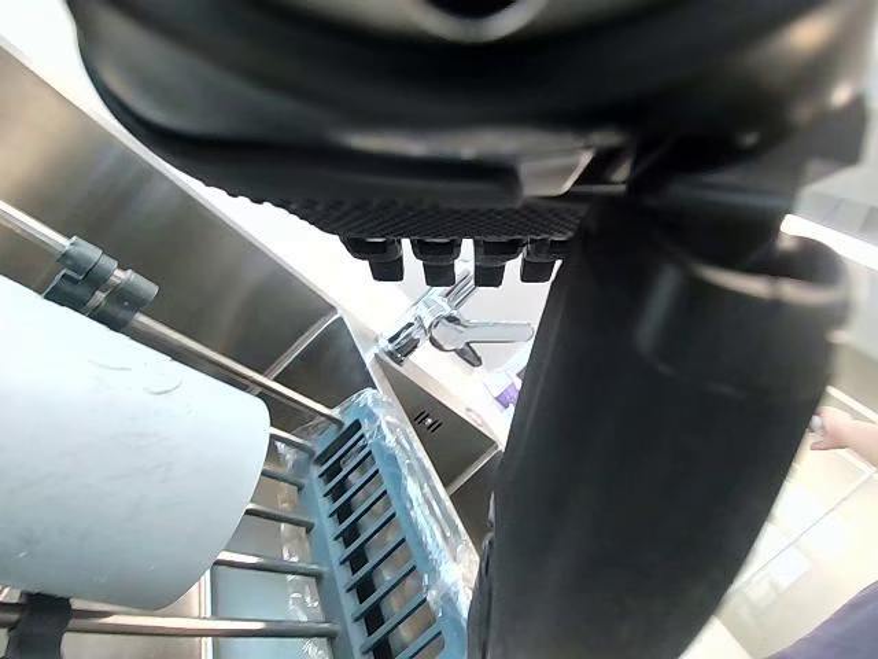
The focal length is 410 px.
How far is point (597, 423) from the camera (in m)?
0.053
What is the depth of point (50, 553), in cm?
10.1
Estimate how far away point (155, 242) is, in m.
0.313
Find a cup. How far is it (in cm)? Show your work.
Position in the image: (110, 438)
Edge pixels: (96, 602), (137, 344)
Apparent size = √((137 − 96)² + (602 − 344)²) = 261 px
Physical size ≈ 7.4 cm
Depth = focal length × physical size / apparent size = 410 × 7.4 / 261 = 11.6 cm
